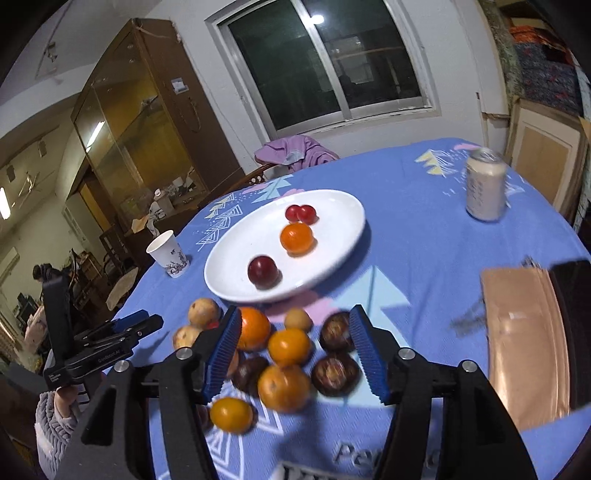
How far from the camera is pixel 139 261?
1.609 m

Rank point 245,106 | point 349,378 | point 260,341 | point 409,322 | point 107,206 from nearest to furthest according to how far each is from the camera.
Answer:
1. point 349,378
2. point 409,322
3. point 260,341
4. point 245,106
5. point 107,206

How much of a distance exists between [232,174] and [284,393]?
1494mm

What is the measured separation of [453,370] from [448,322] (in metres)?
0.129

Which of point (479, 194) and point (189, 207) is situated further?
point (189, 207)

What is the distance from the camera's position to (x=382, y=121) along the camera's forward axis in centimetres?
112.0

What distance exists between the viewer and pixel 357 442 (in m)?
0.122

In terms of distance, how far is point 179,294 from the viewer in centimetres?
37.8

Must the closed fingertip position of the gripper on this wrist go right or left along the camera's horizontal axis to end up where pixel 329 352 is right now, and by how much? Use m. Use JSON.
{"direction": "right", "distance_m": 0.028}

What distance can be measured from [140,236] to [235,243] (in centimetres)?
146.5

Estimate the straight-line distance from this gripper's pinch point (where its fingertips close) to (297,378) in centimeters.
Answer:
6.6

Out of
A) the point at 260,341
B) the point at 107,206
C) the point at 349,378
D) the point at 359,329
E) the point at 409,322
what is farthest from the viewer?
the point at 107,206

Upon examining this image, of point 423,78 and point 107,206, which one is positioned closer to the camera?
point 423,78

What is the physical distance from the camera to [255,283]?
0.277 m

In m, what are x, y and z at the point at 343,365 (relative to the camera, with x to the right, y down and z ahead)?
(0.037, 0.090, 0.163)

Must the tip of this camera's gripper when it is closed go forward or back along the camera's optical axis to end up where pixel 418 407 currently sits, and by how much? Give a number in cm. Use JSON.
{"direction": "back", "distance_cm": 8.0}

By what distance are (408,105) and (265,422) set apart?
1.565 metres

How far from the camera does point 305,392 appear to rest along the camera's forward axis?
0.499 ft

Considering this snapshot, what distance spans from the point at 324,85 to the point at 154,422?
1633 mm

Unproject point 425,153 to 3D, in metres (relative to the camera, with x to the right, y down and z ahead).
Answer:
(0.308, -0.237, 0.446)

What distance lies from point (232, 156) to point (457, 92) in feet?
5.033

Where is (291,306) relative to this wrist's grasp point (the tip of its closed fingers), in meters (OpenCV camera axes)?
(-0.008, 0.028, 0.133)

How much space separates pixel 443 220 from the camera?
0.272 meters

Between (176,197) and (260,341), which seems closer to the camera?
(260,341)

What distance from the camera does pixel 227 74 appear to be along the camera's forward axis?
3.567 ft

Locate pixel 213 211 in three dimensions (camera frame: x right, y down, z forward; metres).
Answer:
(-0.257, -0.124, 0.662)

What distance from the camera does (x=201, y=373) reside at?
6.9 centimetres
